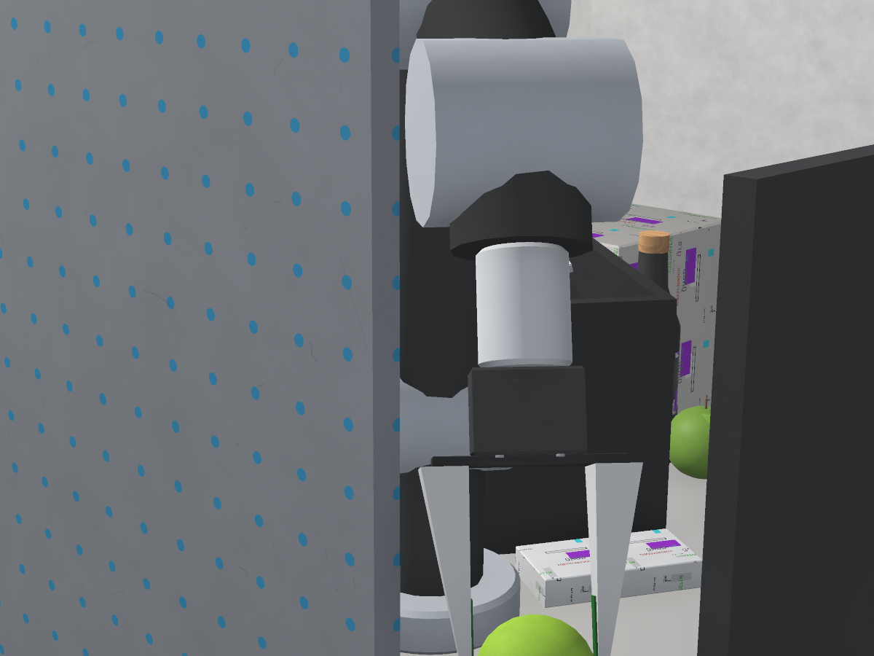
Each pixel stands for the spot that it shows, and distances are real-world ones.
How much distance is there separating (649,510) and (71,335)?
1.807 ft

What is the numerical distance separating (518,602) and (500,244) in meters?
0.408

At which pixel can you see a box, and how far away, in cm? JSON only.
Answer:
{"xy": [644, 573], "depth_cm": 121.3}

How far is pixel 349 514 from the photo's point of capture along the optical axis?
82.9 centimetres

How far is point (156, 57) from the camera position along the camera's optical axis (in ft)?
2.871

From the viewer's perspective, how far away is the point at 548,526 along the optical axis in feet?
4.254

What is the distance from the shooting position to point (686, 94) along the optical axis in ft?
12.976

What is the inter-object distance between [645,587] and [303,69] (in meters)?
0.599

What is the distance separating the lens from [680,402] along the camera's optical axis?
303.9 cm

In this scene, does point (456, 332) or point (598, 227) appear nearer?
point (456, 332)

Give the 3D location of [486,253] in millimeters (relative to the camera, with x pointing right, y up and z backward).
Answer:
(28, 42, -848)

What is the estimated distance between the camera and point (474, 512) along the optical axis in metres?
1.135

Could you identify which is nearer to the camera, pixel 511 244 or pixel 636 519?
pixel 511 244

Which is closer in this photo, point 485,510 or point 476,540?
point 476,540

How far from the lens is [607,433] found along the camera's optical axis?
1.284 m

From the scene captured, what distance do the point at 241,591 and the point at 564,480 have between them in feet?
1.438

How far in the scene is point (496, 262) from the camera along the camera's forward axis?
84.2 cm

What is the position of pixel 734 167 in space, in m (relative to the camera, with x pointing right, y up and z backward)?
(0.777, 0.419, -3.934)
